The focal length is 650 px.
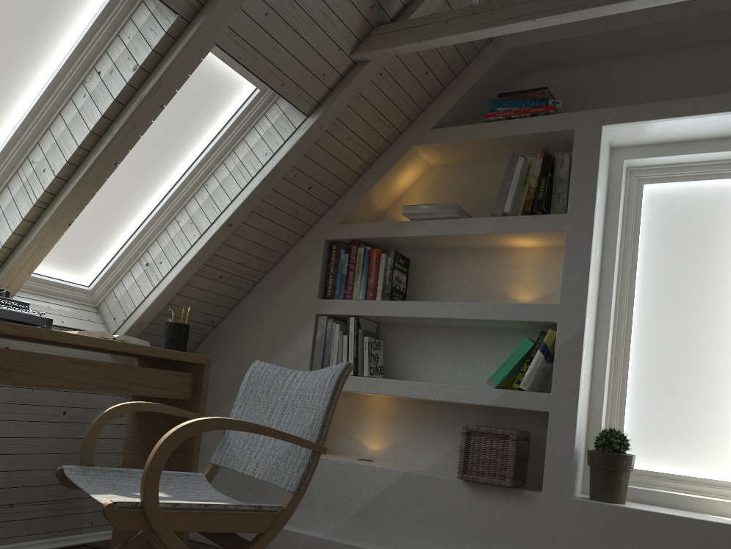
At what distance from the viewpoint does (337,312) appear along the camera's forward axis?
109 inches

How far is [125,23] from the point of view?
6.57 feet

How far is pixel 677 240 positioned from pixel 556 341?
674 millimetres

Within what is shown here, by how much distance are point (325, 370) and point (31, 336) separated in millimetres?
861

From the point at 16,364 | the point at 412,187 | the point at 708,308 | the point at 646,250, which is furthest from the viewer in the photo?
the point at 412,187

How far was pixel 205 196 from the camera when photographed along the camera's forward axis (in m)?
2.60

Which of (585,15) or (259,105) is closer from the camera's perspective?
(585,15)

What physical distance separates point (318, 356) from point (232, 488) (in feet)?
2.39

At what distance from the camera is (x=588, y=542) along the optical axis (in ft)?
6.81

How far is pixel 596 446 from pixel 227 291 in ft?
5.52

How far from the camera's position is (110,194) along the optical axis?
2.52 m

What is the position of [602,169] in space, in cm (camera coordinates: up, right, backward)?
(38, 86, -242)

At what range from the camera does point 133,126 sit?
201 cm

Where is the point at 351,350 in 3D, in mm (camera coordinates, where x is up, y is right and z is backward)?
(-318, -59, -2700)

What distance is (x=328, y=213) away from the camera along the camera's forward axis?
2.90 metres

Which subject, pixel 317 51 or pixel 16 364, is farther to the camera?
pixel 317 51

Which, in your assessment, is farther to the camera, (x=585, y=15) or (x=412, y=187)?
(x=412, y=187)

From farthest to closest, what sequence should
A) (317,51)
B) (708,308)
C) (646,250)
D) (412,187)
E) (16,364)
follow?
(412,187) → (646,250) → (708,308) → (317,51) → (16,364)

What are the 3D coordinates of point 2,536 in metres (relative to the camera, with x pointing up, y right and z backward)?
(-0.95, -1.32, -2.25)

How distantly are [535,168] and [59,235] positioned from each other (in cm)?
170

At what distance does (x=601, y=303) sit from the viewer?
2443mm

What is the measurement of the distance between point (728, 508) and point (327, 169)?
75.6 inches

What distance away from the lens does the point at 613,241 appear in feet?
8.13
